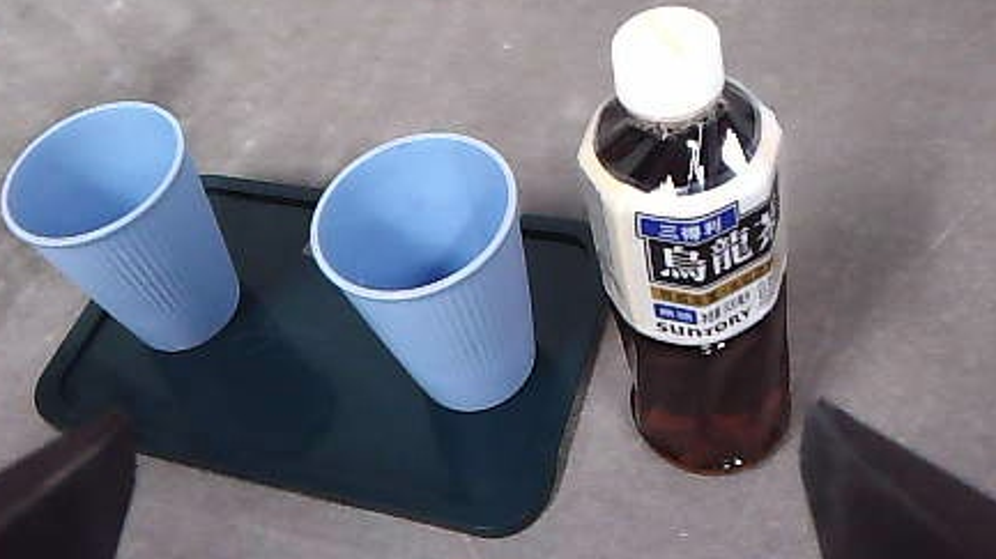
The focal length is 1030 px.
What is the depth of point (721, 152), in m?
0.30
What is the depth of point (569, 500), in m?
0.43
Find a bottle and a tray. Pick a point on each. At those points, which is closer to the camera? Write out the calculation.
Bottle: pixel (675, 157), depth ≈ 30.0 cm
Tray: pixel (293, 401), depth ≈ 48.1 cm
Compare the depths: 30.0 < 48.1
Closer: bottle
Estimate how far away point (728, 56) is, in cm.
56.8
